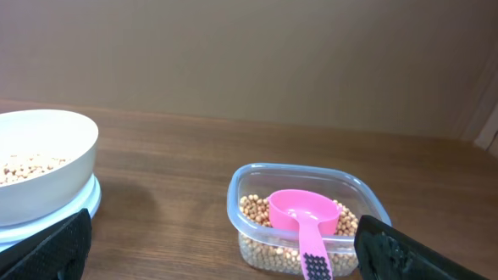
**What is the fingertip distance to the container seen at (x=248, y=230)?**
16.7 cm

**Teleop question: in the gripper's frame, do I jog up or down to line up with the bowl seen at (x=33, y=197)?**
down

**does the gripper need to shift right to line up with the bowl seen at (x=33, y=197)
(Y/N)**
N

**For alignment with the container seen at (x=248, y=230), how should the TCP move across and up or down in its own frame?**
2.2 cm right, 11.8 cm down

